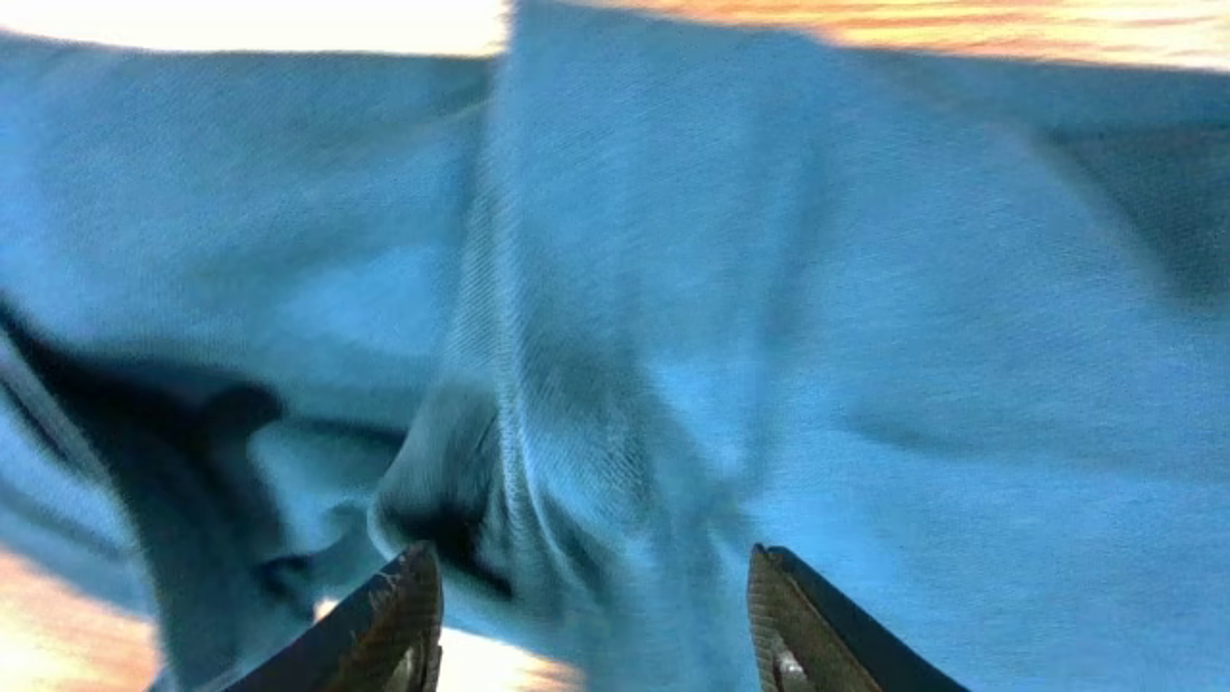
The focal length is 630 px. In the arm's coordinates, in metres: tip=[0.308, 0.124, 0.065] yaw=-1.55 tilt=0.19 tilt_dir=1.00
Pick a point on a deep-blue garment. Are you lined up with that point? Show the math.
Deep-blue garment: at (642, 296)
Going straight down, the gripper lands at: (654, 388)
Error right in the image ≈ -0.004 m
Error up in the image ≈ 0.024 m
Image right, in the arm's axes = (cos(yaw), sin(yaw)) = (cos(-1.55), sin(-1.55)) = (0.021, -1.000)
Image up, in the arm's axes = (-sin(yaw), cos(yaw)) = (1.000, 0.021)
Move = error right × image right + error up × image up = -0.004 × (0.021, -1.000) + 0.024 × (1.000, 0.021) = (0.024, 0.005) m
Target = tip + move = (0.308, 0.124) + (0.024, 0.005) = (0.332, 0.129) m
Distance to move = √(0.024² + 0.005²) = 0.025 m
Lined up (within 0.02 m)? 0.025 ≥ 0.02, so no
